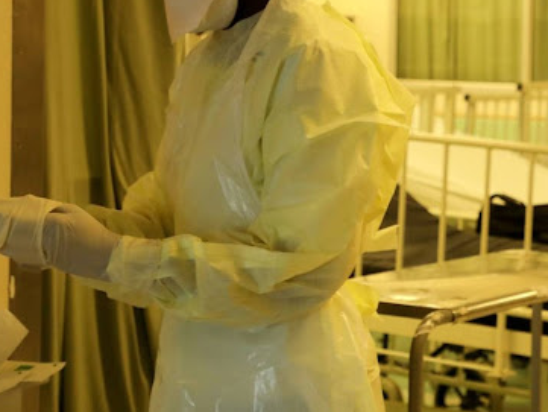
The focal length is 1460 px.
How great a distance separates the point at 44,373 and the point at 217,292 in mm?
627

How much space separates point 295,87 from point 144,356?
1408mm

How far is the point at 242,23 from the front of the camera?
2.19 m

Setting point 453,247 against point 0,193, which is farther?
point 453,247

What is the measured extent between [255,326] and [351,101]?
0.35 metres

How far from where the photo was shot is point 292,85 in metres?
2.06

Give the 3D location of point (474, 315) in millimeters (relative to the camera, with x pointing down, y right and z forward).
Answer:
(208, 380, 2761)

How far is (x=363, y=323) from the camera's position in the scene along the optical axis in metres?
2.39

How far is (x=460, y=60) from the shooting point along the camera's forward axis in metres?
9.79

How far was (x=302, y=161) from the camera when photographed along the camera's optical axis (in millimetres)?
2009

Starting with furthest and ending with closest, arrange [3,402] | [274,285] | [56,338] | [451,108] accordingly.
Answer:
[451,108]
[56,338]
[3,402]
[274,285]

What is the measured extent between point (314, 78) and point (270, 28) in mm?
118

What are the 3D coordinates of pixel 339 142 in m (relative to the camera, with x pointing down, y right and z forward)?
(-0.09, 0.09, 2.02)

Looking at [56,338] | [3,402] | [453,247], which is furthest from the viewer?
[453,247]

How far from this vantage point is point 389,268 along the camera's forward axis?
15.2 ft

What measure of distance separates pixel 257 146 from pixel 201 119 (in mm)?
133

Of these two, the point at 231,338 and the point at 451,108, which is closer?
the point at 231,338

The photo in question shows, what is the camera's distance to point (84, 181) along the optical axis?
3.17 m

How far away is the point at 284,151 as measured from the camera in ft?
6.64

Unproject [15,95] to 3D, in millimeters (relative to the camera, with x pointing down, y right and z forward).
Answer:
(-208, -482, 2756)

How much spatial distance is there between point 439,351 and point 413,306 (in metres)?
2.99

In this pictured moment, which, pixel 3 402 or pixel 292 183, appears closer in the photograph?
pixel 292 183

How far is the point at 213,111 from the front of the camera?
216 centimetres
